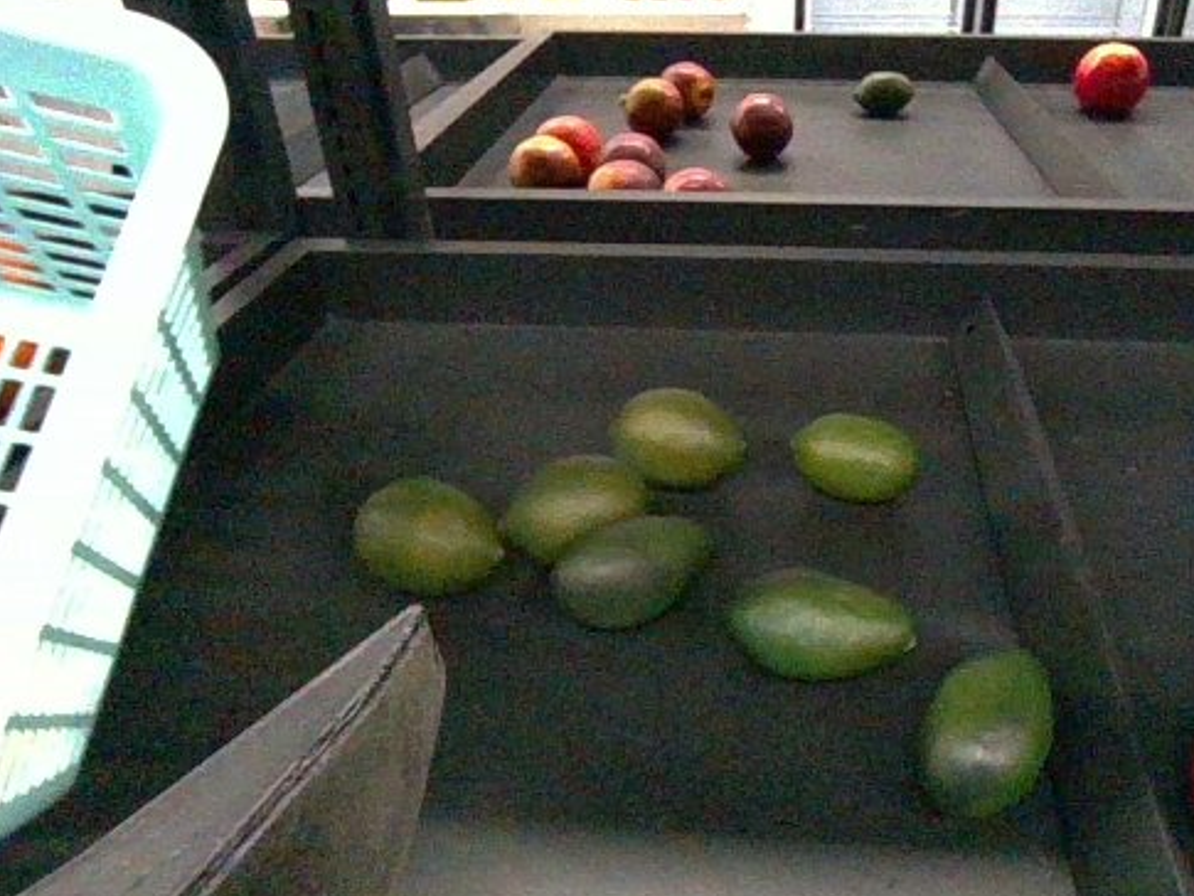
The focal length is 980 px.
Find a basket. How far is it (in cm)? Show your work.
Location: (89, 107)
Edges: (92, 6), (92, 727)
Span in pixels = 727 - 6 = 721 px
Physical span: about 25.8 cm
Distance = focal length * physical span / span in pixels = 980 * 25.8 / 721 = 35.1 cm
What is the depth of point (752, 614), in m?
0.526
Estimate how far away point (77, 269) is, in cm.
43.2
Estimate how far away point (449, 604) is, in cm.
58.7
